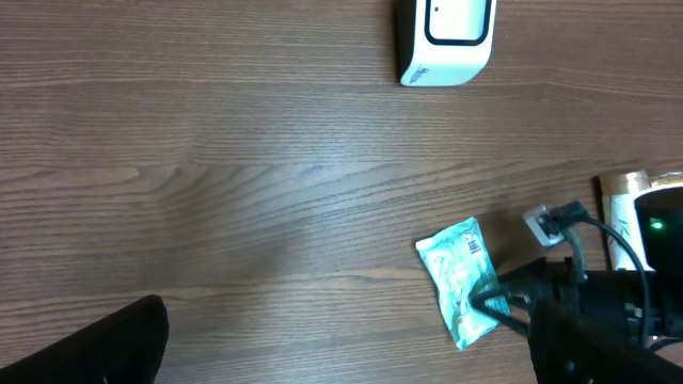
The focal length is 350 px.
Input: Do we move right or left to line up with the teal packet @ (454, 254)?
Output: right
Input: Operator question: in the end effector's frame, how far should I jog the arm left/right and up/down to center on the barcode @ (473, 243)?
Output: right by 15.4 centimeters; down by 16.4 centimeters
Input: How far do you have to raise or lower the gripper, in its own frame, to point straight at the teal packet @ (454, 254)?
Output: down by 17.2 centimeters
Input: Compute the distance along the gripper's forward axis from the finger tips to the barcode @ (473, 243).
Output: about 27.4 centimeters
